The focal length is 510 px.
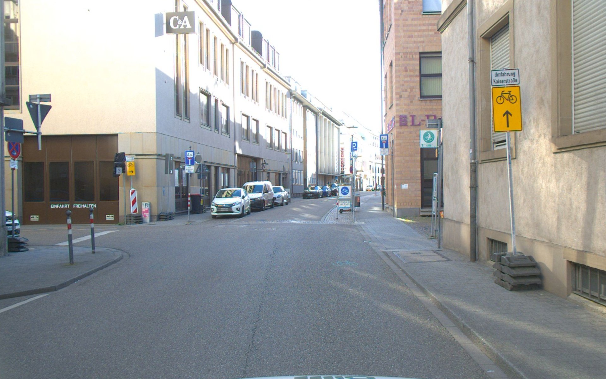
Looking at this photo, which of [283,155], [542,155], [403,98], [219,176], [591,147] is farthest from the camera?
[283,155]

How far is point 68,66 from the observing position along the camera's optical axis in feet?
79.1

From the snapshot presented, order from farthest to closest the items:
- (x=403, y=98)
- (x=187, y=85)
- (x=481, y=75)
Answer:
1. (x=187, y=85)
2. (x=403, y=98)
3. (x=481, y=75)

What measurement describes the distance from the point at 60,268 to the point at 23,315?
356 centimetres

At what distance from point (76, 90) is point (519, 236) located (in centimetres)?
2215

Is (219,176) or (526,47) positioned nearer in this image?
(526,47)

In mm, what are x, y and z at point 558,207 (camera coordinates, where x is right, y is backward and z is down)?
(3315, -6732, 269)

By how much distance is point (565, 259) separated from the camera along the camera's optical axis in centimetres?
653

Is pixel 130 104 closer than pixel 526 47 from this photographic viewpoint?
No

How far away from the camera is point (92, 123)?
24.1m

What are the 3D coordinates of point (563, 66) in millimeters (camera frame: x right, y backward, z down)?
(3348, -6677, -1497)

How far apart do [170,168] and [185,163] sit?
6.94 ft

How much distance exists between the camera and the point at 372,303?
6.74m

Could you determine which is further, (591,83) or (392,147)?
(392,147)

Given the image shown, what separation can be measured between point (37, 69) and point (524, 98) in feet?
77.4

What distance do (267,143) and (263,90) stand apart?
478cm

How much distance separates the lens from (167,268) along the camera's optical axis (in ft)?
32.3

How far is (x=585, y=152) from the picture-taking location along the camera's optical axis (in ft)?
19.9

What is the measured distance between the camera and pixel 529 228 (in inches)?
299

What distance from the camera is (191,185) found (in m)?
28.9

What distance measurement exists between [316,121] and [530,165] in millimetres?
68176

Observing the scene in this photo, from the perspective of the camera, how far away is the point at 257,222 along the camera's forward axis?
2202 cm

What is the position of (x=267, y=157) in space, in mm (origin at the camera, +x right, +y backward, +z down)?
(-3885, -49235, -2711)
